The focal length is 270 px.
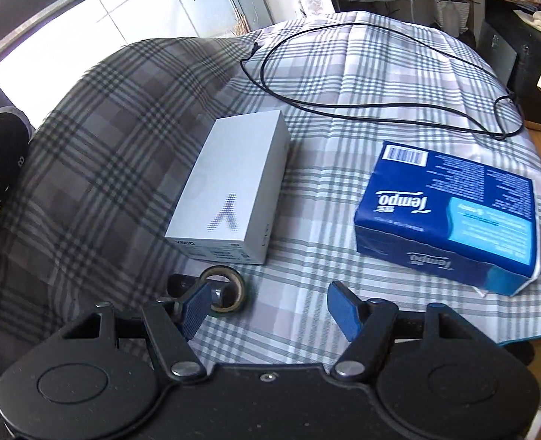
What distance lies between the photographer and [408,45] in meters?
0.402

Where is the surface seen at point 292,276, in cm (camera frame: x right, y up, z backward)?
(2.1, -5.4, -26.4)

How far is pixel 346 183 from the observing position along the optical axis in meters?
0.297

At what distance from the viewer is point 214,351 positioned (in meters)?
0.246

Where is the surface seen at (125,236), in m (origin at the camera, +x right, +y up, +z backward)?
(-0.154, -0.018, -0.270)

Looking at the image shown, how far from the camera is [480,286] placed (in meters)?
0.186

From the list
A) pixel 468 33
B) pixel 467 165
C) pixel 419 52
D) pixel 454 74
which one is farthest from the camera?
pixel 468 33

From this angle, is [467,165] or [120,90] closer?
[467,165]

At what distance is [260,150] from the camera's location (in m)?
0.294

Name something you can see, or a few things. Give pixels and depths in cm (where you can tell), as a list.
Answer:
- white box [235,191]: 27.2 cm
- black cable [378,105]
- blue tissue pack [449,217]: 17.8 cm

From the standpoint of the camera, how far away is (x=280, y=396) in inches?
1.93

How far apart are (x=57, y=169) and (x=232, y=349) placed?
255mm

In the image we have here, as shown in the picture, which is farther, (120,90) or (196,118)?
(196,118)

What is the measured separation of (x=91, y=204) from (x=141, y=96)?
15.2 cm

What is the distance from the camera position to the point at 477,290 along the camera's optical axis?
19.3cm

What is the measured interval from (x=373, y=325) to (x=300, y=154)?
0.295m

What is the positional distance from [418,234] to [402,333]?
12.4 centimetres

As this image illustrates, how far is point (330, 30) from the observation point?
45.2 centimetres
